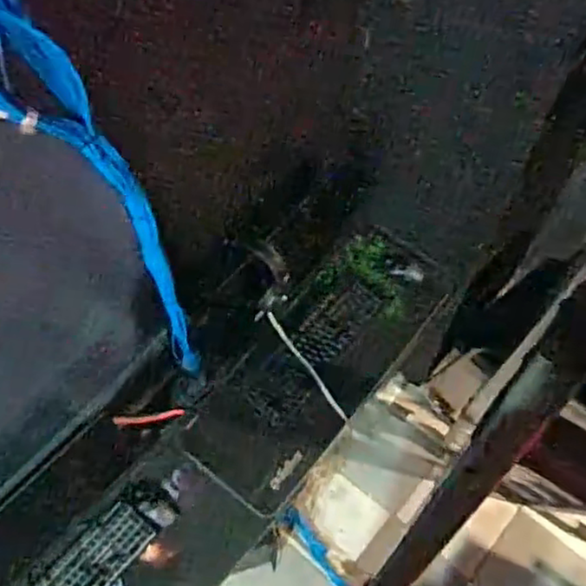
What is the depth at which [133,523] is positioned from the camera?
146.9 cm

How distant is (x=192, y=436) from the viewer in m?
1.544

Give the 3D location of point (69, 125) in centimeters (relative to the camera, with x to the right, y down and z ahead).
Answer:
(-29.0, -21.7, 87.3)

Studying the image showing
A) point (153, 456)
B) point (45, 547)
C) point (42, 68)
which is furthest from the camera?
point (153, 456)

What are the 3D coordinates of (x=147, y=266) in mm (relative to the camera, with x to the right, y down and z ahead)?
(-265, -47, 1232)

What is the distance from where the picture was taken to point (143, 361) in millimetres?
1407

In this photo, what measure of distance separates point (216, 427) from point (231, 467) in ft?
0.373

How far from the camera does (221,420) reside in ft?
5.312

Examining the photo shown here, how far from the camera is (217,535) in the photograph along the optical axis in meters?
1.550

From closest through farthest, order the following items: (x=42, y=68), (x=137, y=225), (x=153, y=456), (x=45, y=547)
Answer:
1. (x=42, y=68)
2. (x=137, y=225)
3. (x=45, y=547)
4. (x=153, y=456)

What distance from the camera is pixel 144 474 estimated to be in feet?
4.877

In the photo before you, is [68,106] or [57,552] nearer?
[68,106]

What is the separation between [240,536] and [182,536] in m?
0.138

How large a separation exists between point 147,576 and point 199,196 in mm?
847

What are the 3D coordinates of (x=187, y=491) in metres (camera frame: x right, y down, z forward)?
(-0.239, 0.448, 1.526)

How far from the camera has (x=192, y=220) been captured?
48.45 inches

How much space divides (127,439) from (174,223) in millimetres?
534

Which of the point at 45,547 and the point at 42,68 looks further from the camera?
the point at 45,547

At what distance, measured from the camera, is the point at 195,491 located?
5.040 feet

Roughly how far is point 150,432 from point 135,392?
0.130 meters

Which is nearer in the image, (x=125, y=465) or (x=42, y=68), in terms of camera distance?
(x=42, y=68)

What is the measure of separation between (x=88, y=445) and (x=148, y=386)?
0.175 meters

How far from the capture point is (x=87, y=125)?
91.0cm
